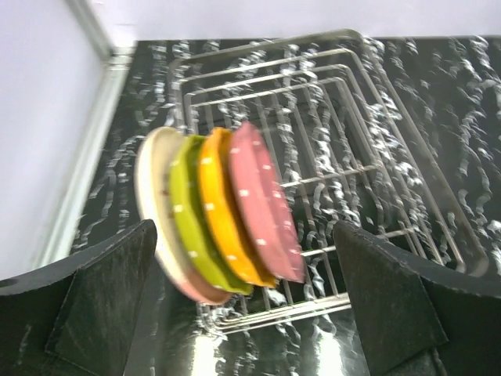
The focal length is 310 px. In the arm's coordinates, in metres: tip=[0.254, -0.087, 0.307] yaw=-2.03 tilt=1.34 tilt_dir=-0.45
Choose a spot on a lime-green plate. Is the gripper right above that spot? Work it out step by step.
Lime-green plate: at (204, 254)
Where the gripper would land: (258, 305)
Gap right in the picture ~ -0.046 m
Gap up in the picture ~ 0.024 m
Picture right, in the arm's axes = (cos(yaw), sin(yaw)) = (cos(-2.03), sin(-2.03)) = (-0.443, -0.896)
Picture up, in the arm's axes = (-sin(yaw), cos(yaw)) = (0.896, -0.443)
Move = gap right * picture right + gap up * picture up = -0.046 * (-0.443, -0.896) + 0.024 * (0.896, -0.443) = (0.042, 0.031) m
Goal = tip + move = (0.254, -0.087) + (0.042, 0.031) = (0.296, -0.056) m
Length of the move = sqrt(0.042**2 + 0.031**2) = 0.052 m
Lined up (within 0.02 m)? 0.052 >= 0.02, so no
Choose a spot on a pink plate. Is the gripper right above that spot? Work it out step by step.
Pink plate: at (267, 217)
Where the gripper would land: (258, 305)
Gap right in the picture ~ 0.011 m
Gap up in the picture ~ 0.056 m
Picture right, in the arm's axes = (cos(yaw), sin(yaw)) = (cos(-2.03), sin(-2.03)) = (-0.443, -0.896)
Picture up, in the arm's axes = (-sin(yaw), cos(yaw)) = (0.896, -0.443)
Move = gap right * picture right + gap up * picture up = 0.011 * (-0.443, -0.896) + 0.056 * (0.896, -0.443) = (0.045, -0.035) m
Goal = tip + move = (0.254, -0.087) + (0.045, -0.035) = (0.299, -0.122) m
Length of the move = sqrt(0.045**2 + (-0.035)**2) = 0.057 m
Lined up (within 0.02 m)? 0.057 >= 0.02, so no
